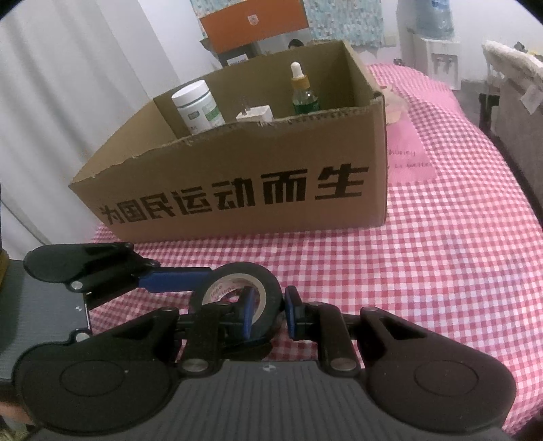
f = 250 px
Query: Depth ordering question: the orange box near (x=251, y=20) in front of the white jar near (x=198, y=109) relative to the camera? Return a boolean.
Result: False
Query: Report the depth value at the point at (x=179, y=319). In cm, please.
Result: 8.8
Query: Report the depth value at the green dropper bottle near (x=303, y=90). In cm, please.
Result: 25.4
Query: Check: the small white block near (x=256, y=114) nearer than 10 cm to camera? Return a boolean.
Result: False
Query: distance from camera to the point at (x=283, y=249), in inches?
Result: 8.1
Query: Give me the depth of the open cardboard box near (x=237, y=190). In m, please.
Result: 0.180
